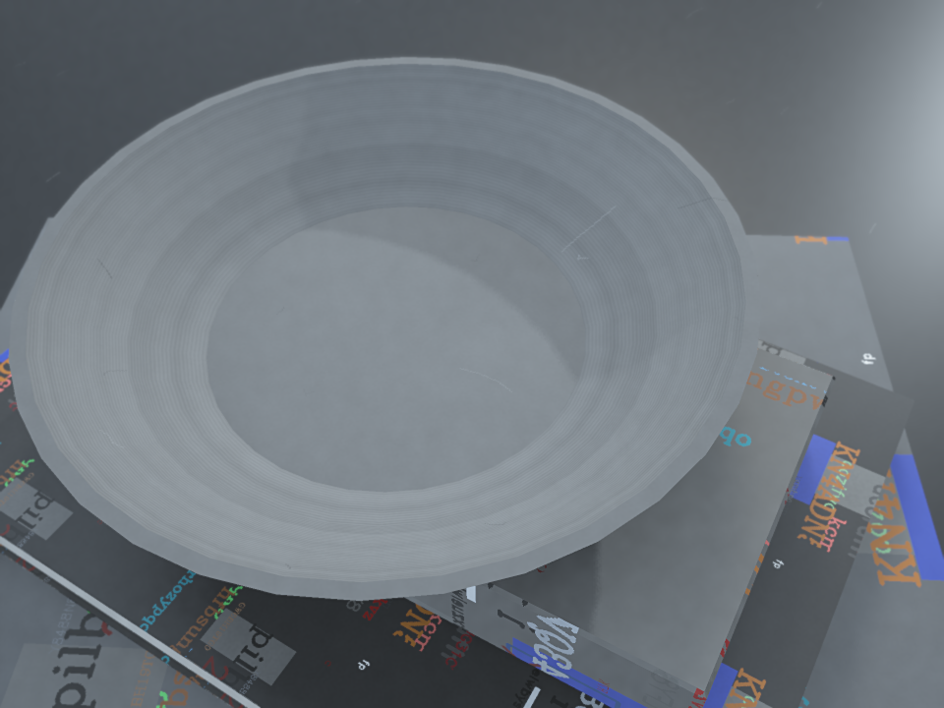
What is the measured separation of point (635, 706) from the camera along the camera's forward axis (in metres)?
0.173

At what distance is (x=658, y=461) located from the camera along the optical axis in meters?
0.159

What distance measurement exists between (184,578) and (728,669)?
11.2 cm

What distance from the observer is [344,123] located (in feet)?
0.761

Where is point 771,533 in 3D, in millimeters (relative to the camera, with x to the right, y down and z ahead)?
(56, 33, 176)

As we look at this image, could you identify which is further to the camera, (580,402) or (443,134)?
(443,134)

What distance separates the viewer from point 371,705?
0.181m

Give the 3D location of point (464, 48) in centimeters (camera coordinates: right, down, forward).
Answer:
(-0.3, -13.2, 40.9)

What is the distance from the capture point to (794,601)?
0.635ft

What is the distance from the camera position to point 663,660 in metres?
0.160

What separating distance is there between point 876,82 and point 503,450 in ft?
0.953

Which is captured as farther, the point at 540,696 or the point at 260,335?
the point at 260,335

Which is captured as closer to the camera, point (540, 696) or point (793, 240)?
point (540, 696)

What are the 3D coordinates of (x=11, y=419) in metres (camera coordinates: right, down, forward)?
(-0.111, 0.016, 0.227)

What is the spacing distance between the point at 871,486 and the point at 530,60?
25.4 centimetres

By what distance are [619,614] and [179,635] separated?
8.9 centimetres

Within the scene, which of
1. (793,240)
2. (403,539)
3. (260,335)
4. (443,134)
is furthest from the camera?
(793,240)

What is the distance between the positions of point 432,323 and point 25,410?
3.23 inches

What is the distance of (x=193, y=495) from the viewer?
165 millimetres

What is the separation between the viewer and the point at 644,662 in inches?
6.31

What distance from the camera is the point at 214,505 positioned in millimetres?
164

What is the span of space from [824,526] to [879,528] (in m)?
0.028

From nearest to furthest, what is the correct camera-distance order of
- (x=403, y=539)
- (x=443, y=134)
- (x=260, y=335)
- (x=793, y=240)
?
(x=403, y=539) → (x=260, y=335) → (x=443, y=134) → (x=793, y=240)
